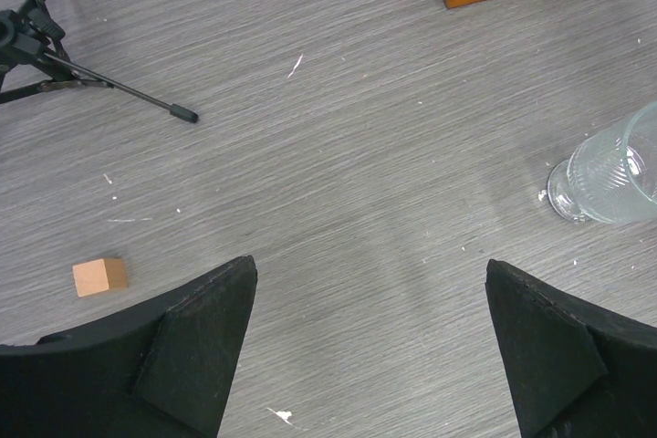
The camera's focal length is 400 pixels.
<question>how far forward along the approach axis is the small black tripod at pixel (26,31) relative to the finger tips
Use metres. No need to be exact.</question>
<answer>Around 0.20m to go.</answer>
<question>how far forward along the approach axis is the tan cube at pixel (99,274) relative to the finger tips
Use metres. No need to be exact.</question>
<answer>Around 0.08m to go.</answer>
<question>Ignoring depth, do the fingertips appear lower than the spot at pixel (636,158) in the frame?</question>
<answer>Yes.</answer>
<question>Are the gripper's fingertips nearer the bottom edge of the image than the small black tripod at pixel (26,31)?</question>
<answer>Yes.</answer>
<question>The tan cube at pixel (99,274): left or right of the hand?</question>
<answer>Left, that's it.</answer>
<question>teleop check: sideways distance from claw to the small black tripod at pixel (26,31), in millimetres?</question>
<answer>Roughly 243mm to the left.</answer>
